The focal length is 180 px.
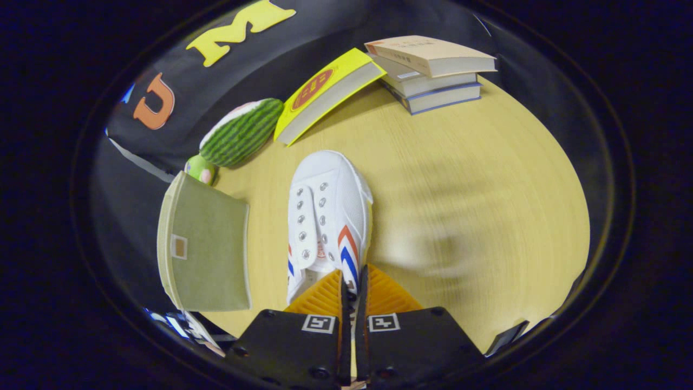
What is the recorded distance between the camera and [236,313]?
248 millimetres

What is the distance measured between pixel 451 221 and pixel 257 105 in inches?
18.12

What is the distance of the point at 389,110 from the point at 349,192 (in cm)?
26.3

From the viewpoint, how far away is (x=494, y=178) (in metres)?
0.187

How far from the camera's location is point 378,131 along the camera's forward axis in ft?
0.939

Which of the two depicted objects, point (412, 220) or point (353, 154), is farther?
point (353, 154)

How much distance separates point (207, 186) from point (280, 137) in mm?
190

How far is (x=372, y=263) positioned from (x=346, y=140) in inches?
9.36

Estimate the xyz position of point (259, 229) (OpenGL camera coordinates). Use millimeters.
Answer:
(-173, -59, -298)

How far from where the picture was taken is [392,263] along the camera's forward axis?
20.0 cm

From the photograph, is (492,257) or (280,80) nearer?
(492,257)

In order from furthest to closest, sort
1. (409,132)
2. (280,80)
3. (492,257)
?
(280,80)
(409,132)
(492,257)

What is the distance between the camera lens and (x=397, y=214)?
8.74 inches

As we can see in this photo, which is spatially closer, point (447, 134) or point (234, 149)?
point (447, 134)

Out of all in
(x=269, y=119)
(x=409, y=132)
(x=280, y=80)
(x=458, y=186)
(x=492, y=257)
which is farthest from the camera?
(x=280, y=80)

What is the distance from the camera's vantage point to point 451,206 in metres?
0.200

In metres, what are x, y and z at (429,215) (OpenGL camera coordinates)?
(0.096, -0.020, -0.206)

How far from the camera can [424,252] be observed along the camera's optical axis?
0.629 ft

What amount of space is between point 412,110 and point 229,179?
49.3 cm

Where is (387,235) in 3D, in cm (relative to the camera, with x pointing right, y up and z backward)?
(4.5, -4.9, -21.6)

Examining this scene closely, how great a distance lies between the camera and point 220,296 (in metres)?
0.200

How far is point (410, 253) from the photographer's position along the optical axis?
0.198m

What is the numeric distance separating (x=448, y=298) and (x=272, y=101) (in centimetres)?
55.0
